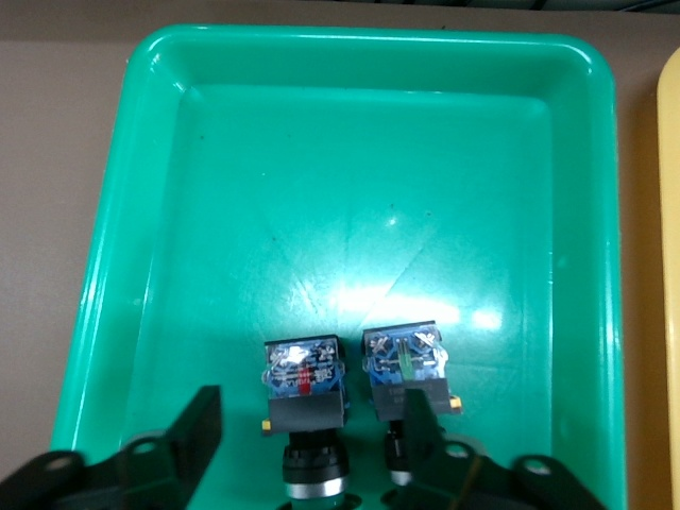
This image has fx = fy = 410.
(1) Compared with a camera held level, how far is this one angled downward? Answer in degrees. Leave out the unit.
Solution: 78
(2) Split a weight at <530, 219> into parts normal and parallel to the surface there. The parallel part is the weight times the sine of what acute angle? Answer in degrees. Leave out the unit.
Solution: 2
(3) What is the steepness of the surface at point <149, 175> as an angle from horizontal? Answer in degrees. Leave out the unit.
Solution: 45
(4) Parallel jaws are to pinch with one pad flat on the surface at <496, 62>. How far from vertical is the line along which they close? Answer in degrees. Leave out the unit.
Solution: 71
